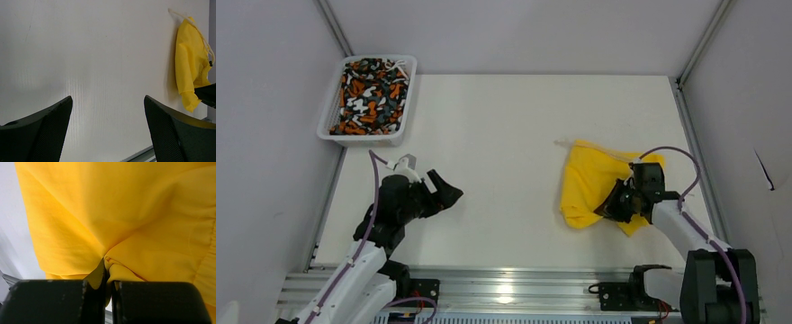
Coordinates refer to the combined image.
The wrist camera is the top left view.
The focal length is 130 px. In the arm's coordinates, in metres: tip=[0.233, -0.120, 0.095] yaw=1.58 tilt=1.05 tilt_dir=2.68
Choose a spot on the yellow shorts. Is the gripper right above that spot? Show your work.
Yellow shorts: pixel (190, 64)
Where the gripper would land: (76, 94)
Offset right in the picture ≈ 0.365 m
Offset up in the picture ≈ 0.075 m
Picture right, in the arm's axes = (cos(yaw), sin(yaw)) = (cos(1.58), sin(1.58)) = (-0.009, 1.000)
Picture up, in the arm's axes = (-sin(yaw), cos(yaw)) = (-1.000, -0.009)
Move = offset right · picture right + offset up · picture up = 0.365 · (-0.009, 1.000) + 0.075 · (-1.000, -0.009) = (-0.078, 0.364) m
Target = tip + move = (0.233, -0.120) + (-0.078, 0.364) = (0.155, 0.244) m
Distance to move = √((-0.078)² + 0.364²) = 0.372 m
Lined up (within 0.02 m)? 0.372 ≥ 0.02, so no
